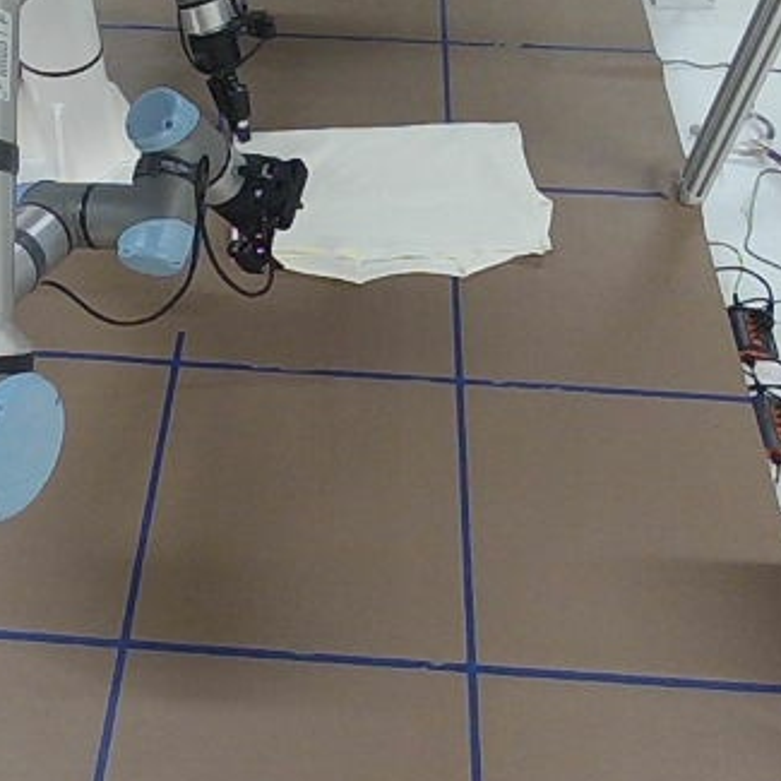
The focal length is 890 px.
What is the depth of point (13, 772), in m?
0.937
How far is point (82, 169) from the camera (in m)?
1.405
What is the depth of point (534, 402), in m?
1.215
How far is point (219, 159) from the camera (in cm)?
102.3
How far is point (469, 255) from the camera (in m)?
1.353
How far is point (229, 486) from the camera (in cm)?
113.7
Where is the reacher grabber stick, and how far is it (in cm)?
(750, 145), 166.1 cm
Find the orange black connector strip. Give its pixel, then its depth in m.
(779, 409), 1.273 m
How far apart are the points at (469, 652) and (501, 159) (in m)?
0.823
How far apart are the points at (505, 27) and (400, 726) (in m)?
1.340
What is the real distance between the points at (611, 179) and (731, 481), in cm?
57.4
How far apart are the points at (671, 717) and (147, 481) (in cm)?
67.0
